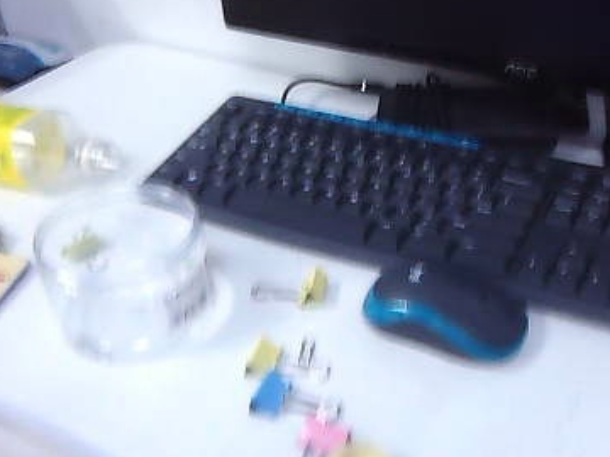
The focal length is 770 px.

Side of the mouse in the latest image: right.
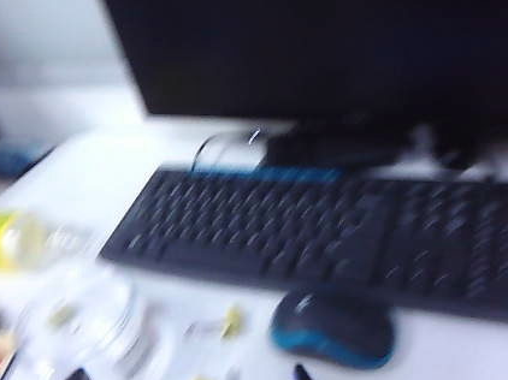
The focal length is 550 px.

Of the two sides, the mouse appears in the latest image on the right.
